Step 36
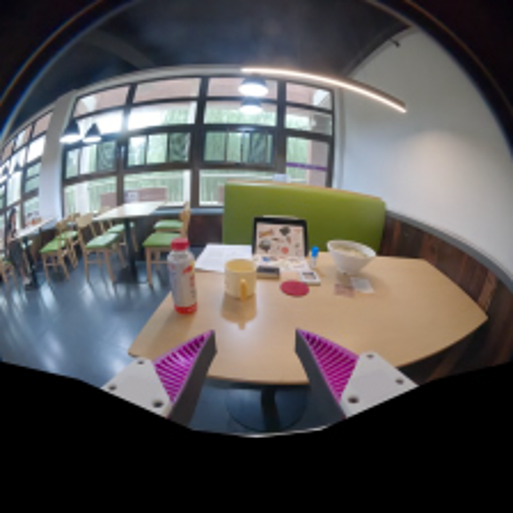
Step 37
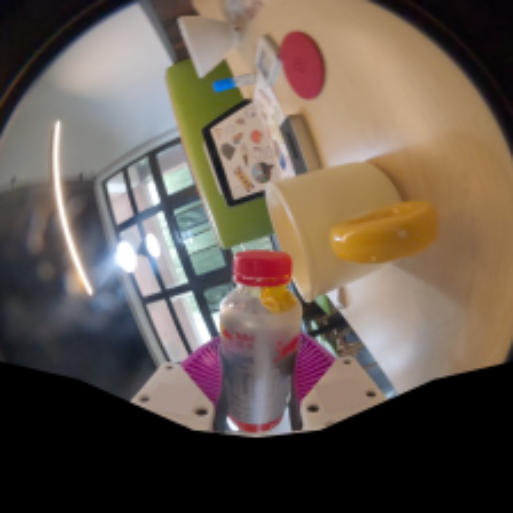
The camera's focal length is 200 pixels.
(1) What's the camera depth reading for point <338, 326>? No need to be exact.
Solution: 72 inches
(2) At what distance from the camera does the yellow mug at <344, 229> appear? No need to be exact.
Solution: 3 inches
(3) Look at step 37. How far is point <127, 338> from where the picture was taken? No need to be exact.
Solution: 100 inches
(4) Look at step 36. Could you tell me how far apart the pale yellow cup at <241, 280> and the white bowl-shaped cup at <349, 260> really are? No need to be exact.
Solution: 16 inches
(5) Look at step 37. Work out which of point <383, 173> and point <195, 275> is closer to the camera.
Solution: point <383, 173>
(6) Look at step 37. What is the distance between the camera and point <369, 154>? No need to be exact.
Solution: 5 inches
